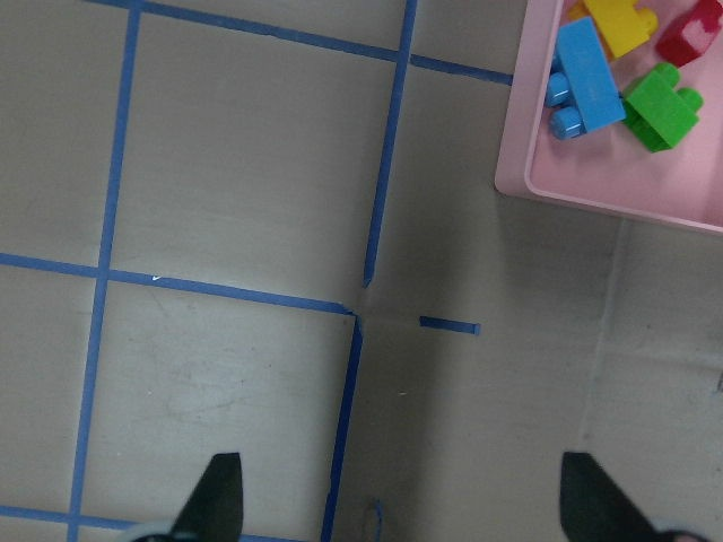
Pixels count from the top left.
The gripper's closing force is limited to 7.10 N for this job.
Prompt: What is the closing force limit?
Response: 7.10 N

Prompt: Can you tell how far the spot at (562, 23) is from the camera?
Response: 19.2 inches

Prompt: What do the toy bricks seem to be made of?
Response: They seem to be made of plastic.

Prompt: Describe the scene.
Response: A grey surface is marked with a grid of blue lines, some of them broken or worn away. At the top right, a pink tray holds blue, yellow, green and red toy bricks. Two dark gripper fingers show at the bottom edge.

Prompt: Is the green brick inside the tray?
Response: Yes, it is.

